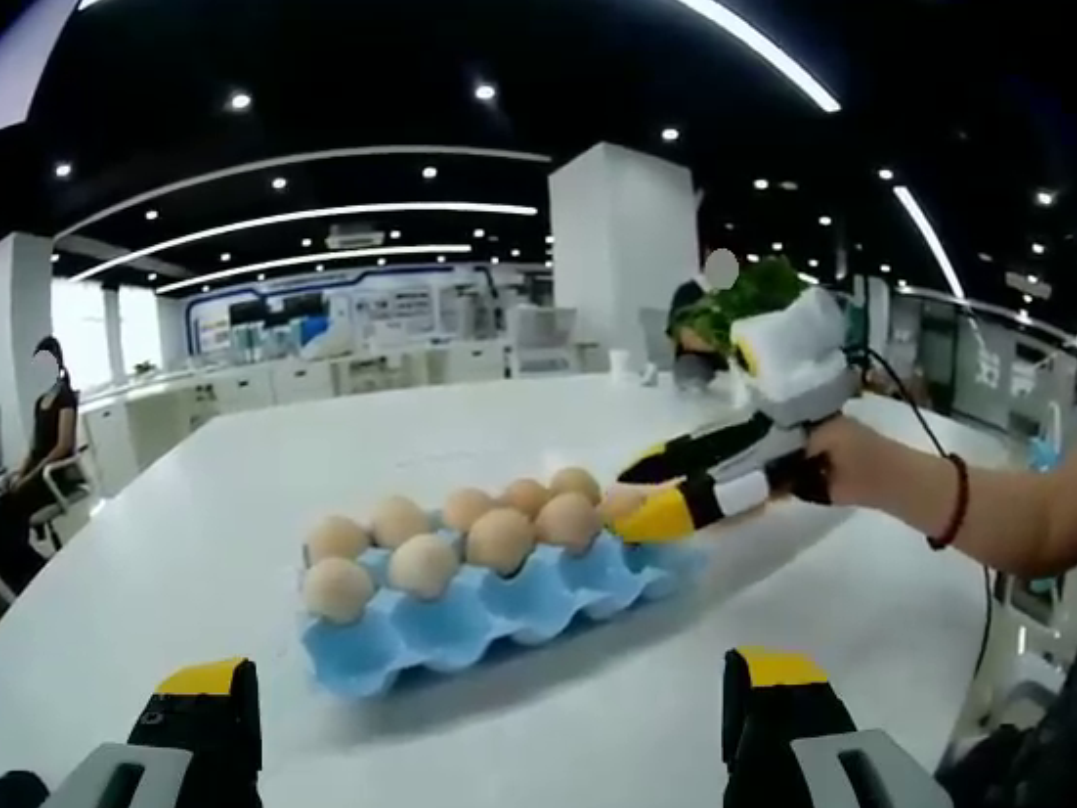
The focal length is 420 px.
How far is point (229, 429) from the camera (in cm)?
80.7
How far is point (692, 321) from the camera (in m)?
0.822
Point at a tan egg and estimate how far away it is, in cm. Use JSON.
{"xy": [339, 585], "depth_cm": 20.4}
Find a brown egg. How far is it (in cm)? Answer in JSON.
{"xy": [569, 521], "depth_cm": 25.4}
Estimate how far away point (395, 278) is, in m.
5.780
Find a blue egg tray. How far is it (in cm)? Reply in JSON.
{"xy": [403, 632], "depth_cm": 19.4}
